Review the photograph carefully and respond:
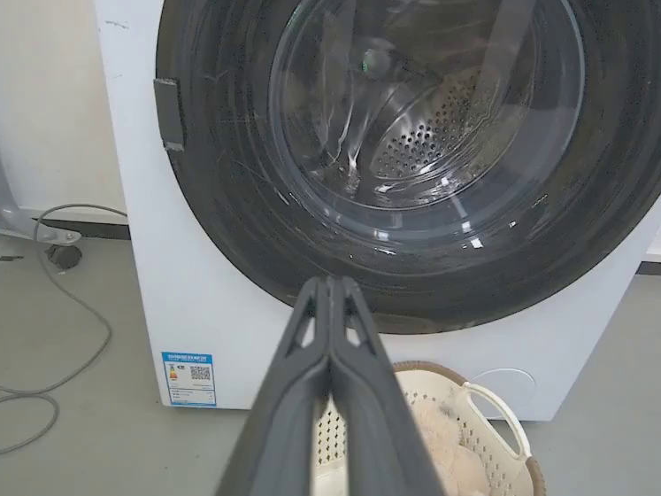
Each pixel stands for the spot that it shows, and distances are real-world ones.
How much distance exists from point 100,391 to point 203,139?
53.2 centimetres

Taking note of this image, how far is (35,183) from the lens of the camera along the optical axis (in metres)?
1.072

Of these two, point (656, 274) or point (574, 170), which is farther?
point (656, 274)

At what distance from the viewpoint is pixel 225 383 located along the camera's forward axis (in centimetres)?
63.5

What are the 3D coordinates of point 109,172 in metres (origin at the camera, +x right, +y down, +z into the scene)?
(-0.529, -0.179, 1.049)

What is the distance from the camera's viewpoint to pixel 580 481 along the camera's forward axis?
62.9 centimetres

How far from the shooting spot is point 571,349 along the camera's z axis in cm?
60.2

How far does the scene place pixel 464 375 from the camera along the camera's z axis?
2.048ft

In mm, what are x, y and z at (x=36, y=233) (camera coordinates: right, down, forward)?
(-706, -34, 1043)

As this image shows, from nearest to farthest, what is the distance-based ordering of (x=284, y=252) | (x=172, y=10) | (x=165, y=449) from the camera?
(x=172, y=10) → (x=284, y=252) → (x=165, y=449)

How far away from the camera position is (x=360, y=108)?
0.488 meters

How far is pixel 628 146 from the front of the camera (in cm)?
41.7

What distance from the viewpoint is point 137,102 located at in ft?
1.408

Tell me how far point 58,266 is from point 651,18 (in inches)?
45.31

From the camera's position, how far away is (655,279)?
115.2 centimetres

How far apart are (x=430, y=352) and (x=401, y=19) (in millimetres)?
415

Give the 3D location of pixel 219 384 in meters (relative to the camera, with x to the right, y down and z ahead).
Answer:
(-0.165, 0.203, 0.636)

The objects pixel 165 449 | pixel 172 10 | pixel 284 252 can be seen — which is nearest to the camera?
pixel 172 10

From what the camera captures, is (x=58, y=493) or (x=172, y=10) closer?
(x=172, y=10)

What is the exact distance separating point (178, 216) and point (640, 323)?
1038 mm

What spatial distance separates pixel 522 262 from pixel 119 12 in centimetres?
48.1

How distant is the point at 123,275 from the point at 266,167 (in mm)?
701
